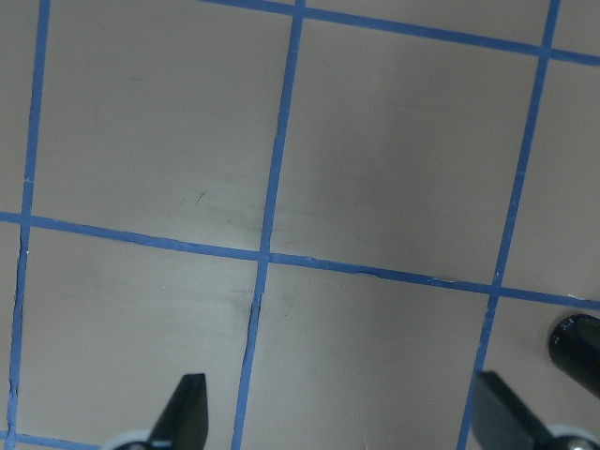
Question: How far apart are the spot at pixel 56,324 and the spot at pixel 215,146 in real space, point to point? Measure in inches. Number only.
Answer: 9.8

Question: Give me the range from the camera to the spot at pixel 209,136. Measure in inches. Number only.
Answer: 16.7

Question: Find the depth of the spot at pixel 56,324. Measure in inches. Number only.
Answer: 17.6

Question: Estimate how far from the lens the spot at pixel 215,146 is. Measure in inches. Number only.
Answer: 16.8

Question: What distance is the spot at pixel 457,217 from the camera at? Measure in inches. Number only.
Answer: 17.2

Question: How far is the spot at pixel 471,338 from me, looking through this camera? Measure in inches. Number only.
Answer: 17.9

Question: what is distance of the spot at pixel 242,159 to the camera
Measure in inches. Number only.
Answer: 16.8

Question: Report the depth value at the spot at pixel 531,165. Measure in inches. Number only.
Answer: 17.0

